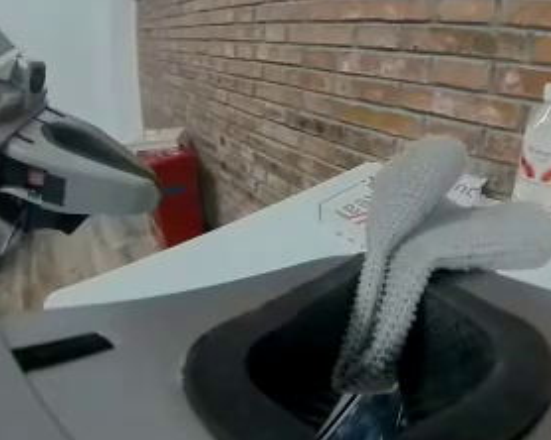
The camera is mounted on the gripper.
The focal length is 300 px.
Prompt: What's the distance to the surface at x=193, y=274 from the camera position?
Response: About 0.394m

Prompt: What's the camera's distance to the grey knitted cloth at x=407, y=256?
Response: About 0.087m

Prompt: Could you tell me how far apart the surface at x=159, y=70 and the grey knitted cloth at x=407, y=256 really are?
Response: About 2.006m

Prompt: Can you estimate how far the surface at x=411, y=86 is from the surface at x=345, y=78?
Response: About 0.173m

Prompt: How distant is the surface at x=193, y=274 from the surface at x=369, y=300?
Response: About 0.331m

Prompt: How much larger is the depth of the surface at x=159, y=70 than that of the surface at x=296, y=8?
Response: About 1.073m

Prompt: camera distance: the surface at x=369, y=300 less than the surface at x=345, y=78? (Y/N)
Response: Y

